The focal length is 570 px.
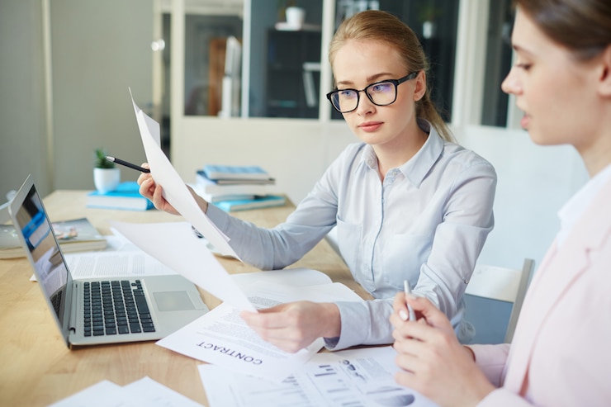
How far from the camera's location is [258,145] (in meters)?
4.02

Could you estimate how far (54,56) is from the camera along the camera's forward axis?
4164 millimetres

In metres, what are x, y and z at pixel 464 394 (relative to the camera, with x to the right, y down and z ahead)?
(0.20, 0.24, 0.72)

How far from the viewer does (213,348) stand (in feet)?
3.05

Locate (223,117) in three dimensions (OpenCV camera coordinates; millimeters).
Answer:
(-575, -601, 4008)

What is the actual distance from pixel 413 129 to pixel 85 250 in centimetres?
92

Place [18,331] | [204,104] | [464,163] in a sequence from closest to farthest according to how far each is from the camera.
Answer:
[18,331] < [464,163] < [204,104]

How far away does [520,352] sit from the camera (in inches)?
28.4

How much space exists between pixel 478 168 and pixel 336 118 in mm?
2883

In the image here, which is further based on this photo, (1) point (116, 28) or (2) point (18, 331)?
(1) point (116, 28)

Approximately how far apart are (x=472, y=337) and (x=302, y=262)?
0.47m

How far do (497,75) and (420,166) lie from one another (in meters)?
2.83

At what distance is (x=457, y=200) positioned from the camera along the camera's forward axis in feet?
4.12

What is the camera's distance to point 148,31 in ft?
14.1

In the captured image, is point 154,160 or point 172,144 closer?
point 154,160

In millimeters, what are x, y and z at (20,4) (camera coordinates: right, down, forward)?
(-1882, -1313, 3775)

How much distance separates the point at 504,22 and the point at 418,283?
3.10 meters

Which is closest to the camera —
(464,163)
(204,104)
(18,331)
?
(18,331)

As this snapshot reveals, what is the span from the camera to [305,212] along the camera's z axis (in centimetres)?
157

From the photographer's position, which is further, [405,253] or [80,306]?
[405,253]

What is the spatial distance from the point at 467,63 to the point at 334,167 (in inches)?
114

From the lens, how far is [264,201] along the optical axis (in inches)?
93.0

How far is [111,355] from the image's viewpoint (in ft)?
2.96
